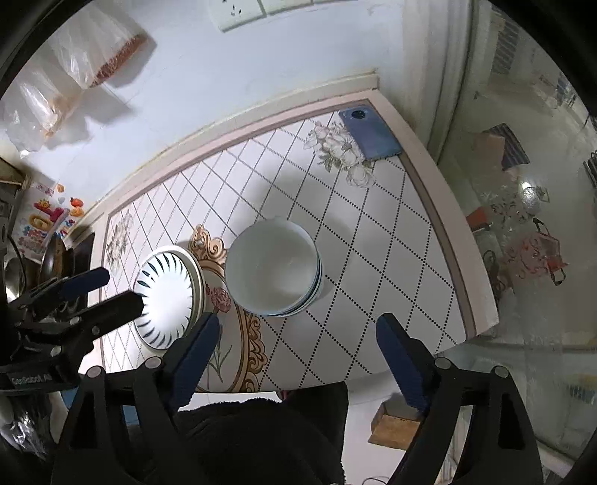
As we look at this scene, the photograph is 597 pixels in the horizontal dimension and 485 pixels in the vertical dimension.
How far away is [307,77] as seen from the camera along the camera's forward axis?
1.324ft

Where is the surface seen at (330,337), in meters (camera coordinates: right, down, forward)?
(0.047, 0.118, 0.308)

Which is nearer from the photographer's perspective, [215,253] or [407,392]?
[407,392]

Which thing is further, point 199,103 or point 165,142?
point 165,142

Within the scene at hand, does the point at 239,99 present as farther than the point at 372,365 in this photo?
Yes

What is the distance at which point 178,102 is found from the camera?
0.382 meters

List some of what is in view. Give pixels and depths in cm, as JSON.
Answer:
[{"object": "white bowl", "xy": [274, 267], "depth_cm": 31.1}, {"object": "wooden box", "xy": [396, 425], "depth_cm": 65.0}, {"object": "blue phone", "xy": [371, 134], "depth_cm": 38.7}]

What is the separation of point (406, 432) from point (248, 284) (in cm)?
89.2

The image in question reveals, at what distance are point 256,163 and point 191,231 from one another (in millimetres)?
190

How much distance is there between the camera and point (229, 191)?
437mm

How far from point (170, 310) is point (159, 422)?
1.270 ft

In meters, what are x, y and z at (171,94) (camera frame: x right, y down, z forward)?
(-0.272, -0.345, 0.357)

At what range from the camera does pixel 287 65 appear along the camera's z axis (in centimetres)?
36.6

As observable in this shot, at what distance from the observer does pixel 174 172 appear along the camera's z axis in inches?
20.33

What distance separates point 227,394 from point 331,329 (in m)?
0.205

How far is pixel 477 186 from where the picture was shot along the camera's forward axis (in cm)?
37.1

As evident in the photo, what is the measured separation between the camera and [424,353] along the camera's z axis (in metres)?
0.076

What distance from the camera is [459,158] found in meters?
0.392
